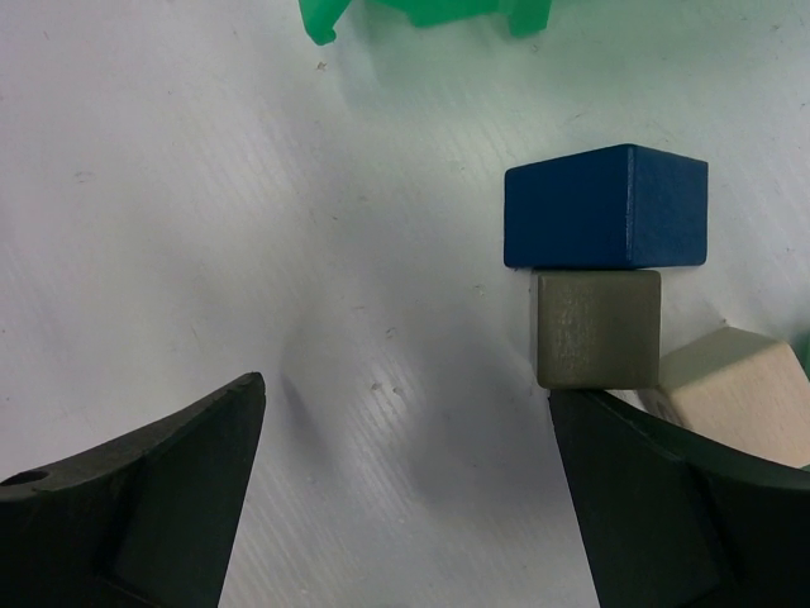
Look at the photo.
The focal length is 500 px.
Would you say the small olive block @ [598, 317] is left or right of the gripper?
=> right
In which direction and by how much should the end effector translate sideways to align with the dark blue block @ [625, 205] in centimeters? Count left as positive.
=> -5.3
how far the tan cube @ [735, 386] from gripper fingers
[centimeters]
=> 8.4
